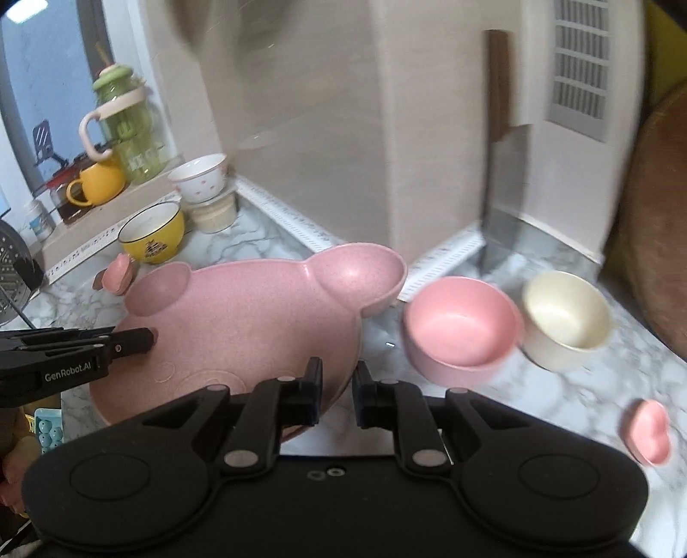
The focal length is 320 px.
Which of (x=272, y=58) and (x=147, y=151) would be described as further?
(x=147, y=151)

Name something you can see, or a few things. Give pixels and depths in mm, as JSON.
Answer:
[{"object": "pink bowl", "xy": [462, 324], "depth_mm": 331}, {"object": "cream bowl", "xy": [565, 318], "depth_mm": 315}]

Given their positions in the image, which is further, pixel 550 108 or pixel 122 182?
pixel 122 182

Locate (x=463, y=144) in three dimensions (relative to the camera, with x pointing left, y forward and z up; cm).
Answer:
(-12.1, 26.4, 14.1)

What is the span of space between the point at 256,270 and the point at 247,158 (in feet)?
1.107

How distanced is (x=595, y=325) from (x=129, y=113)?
781 mm

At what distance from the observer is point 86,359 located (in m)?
0.134

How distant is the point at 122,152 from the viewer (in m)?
0.472

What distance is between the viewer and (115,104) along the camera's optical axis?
0.388 m

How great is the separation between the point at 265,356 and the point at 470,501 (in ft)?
0.532

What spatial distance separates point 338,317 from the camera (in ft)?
0.608

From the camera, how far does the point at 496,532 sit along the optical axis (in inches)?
1.37

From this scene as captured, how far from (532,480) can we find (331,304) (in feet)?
0.517

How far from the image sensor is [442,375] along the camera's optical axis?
267 millimetres

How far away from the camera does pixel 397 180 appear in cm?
23.9

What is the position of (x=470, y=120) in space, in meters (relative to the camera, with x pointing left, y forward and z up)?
(-0.126, 0.252, 0.162)

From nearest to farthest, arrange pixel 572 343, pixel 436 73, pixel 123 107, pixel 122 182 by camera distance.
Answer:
pixel 436 73, pixel 572 343, pixel 123 107, pixel 122 182

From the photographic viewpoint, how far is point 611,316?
0.245 meters
